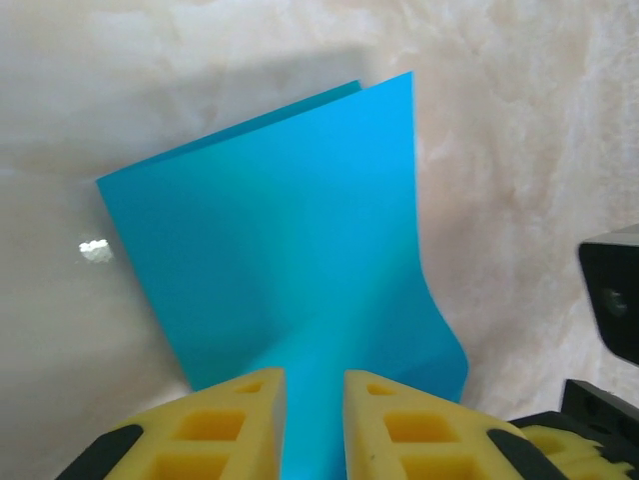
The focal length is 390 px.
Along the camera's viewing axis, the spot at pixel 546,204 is 22.6 cm out.
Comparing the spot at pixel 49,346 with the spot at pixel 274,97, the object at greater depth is the spot at pixel 274,97.
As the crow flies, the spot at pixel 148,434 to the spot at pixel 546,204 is 23.6 cm.
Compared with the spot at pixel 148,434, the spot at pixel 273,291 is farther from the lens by 5.2 cm.
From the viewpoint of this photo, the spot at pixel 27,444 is 8.1 cm away.
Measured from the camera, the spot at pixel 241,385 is 8.0 cm away.
